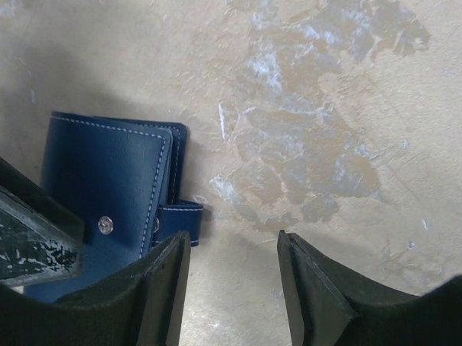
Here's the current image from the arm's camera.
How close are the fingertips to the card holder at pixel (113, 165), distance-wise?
67 mm
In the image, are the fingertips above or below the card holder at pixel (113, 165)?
below
